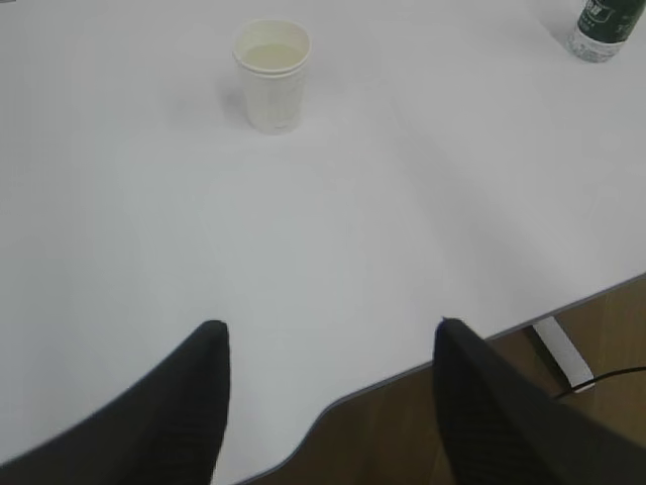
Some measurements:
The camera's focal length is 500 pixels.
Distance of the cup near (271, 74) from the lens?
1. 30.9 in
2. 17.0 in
2

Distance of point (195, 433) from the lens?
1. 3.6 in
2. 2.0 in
1

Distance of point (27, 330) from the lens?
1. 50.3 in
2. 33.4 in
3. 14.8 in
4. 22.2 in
3

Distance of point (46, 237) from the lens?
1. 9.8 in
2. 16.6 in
2

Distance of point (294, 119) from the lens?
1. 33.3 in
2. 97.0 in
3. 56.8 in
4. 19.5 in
4

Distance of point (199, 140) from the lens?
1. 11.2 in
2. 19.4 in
2

